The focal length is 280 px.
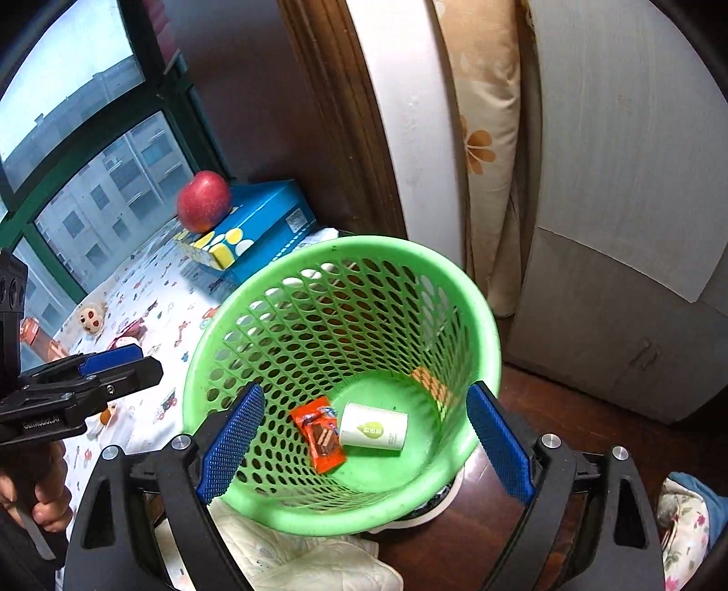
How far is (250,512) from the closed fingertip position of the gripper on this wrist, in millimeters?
117

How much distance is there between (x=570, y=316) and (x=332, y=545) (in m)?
0.625

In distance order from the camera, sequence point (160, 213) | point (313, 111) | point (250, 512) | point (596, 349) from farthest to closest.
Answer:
point (160, 213)
point (596, 349)
point (313, 111)
point (250, 512)

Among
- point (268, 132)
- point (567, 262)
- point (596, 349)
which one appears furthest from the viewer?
point (596, 349)

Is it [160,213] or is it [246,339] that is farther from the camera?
[160,213]

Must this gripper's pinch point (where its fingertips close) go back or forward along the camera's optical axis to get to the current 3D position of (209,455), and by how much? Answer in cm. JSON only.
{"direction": "back", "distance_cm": 6.4}

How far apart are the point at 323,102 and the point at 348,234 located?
189mm

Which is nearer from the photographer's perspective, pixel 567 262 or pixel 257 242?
pixel 257 242

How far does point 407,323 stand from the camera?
1.064ft

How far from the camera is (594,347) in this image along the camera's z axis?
1.558 feet

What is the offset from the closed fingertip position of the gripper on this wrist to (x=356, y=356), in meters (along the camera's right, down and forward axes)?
(-0.011, 0.032, 0.284)

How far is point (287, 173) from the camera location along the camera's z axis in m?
0.366

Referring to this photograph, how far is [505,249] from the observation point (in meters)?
0.690

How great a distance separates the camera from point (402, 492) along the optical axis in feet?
0.419

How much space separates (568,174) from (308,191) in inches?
15.50

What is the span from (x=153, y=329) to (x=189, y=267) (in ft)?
0.525

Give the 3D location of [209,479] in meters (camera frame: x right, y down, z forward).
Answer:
(-0.044, 0.048, 0.060)

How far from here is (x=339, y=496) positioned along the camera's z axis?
0.237 meters

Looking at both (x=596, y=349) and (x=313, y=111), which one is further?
(x=596, y=349)

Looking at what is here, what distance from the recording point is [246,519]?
0.288 meters

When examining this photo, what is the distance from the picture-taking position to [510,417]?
0.080 meters

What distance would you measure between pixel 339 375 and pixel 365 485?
17.3 cm

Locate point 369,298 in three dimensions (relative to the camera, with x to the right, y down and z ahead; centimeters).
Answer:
(0.7, -1.4, 32.8)

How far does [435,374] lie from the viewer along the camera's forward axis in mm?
340

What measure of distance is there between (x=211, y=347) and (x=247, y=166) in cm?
33.9

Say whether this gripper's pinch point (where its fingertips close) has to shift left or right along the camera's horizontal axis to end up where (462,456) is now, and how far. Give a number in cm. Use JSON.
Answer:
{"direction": "right", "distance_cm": 5.4}

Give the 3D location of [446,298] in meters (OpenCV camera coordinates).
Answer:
(0.071, -0.010, 0.234)
